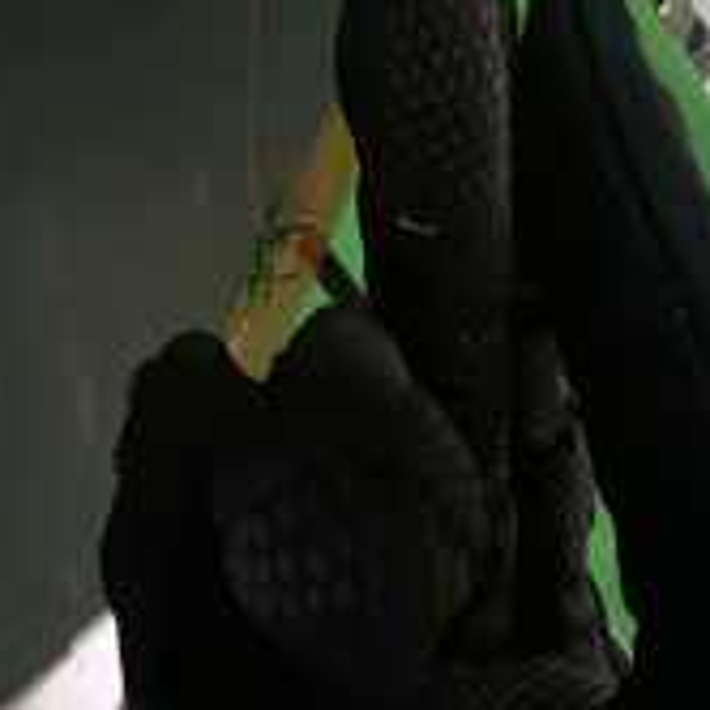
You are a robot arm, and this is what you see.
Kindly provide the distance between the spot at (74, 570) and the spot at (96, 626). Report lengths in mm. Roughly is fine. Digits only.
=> 63
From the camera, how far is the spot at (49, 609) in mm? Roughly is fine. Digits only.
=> 240
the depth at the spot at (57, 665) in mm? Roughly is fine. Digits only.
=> 269
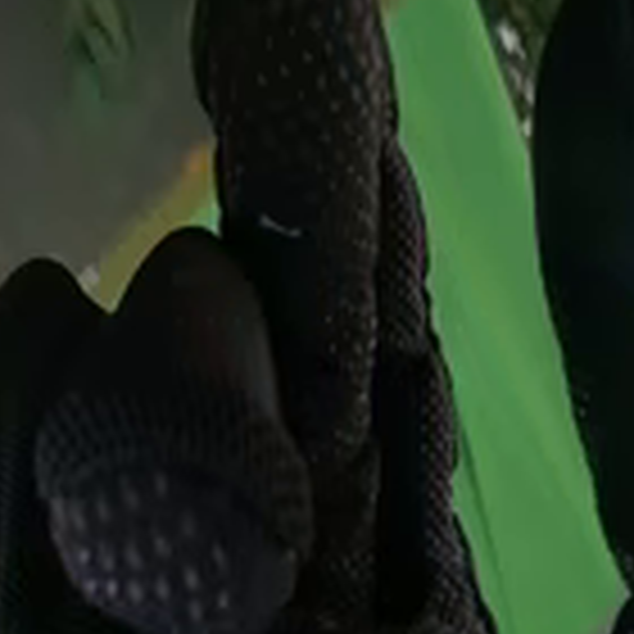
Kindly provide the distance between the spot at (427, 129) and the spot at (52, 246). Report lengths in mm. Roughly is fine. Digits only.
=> 1277
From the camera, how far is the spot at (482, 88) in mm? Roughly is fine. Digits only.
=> 1494
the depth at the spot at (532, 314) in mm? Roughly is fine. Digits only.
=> 1502
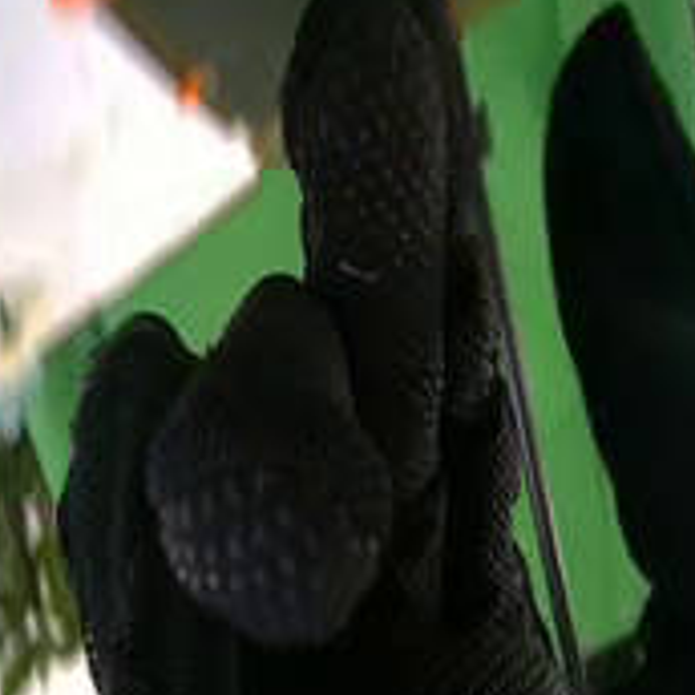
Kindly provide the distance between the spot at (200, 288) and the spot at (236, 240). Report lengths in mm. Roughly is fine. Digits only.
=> 128
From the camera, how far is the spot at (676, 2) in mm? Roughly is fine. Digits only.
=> 1246
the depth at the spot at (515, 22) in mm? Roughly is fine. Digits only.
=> 1205
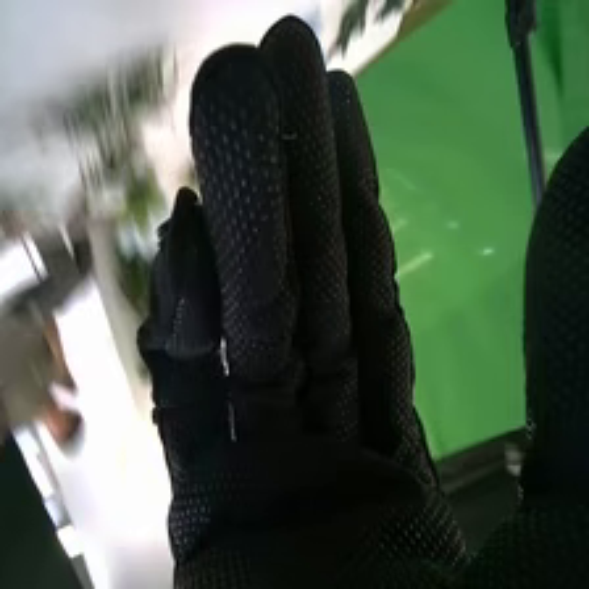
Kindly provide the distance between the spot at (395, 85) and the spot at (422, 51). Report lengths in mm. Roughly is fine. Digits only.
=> 113
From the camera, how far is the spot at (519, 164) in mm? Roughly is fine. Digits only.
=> 1205
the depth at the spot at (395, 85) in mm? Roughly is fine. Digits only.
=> 1178
